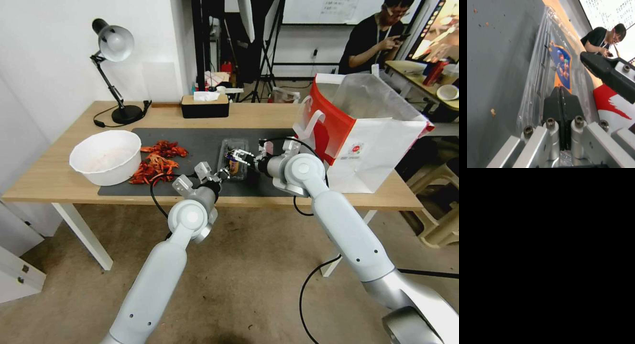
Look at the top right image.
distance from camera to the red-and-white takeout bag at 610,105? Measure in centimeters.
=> 36.6 centimeters.
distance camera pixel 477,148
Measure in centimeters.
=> 8.0 centimeters.
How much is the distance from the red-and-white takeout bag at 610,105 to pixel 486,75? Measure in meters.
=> 0.367 meters.
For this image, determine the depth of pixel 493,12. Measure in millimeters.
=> 143 millimeters.
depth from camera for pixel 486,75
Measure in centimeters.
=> 10.6 centimeters.
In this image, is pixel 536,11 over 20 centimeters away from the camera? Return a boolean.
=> True
